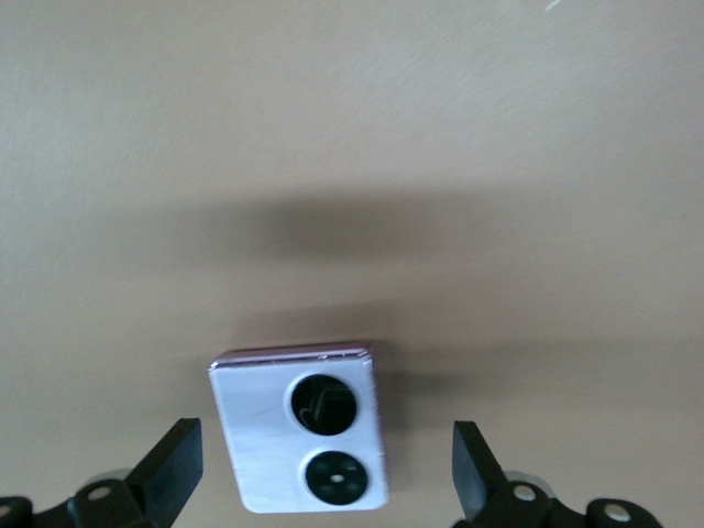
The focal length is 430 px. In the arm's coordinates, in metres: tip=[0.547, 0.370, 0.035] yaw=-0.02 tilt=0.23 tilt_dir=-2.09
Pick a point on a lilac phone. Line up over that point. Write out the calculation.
Lilac phone: pixel (300, 427)
Spot straight below the gripper: (337, 396)
Offset right in the image ≈ -0.018 m
Offset up in the image ≈ -0.017 m
Image right, in the arm's axes = (cos(yaw), sin(yaw)) = (cos(-0.02), sin(-0.02)) = (1.000, -0.020)
Image up, in the arm's axes = (-sin(yaw), cos(yaw)) = (0.020, 1.000)
Move = offset right × image right + offset up × image up = -0.018 × (1.000, -0.020) + (-0.017) × (0.020, 1.000) = (-0.018, -0.017) m
Goal = tip + move = (0.547, 0.370) + (-0.018, -0.017) = (0.529, 0.353) m
Length of the move = √((-0.018)² + (-0.017)²) = 0.025 m
Lined up to begin with (within 0.02 m)? 0.025 ≥ 0.02, so no
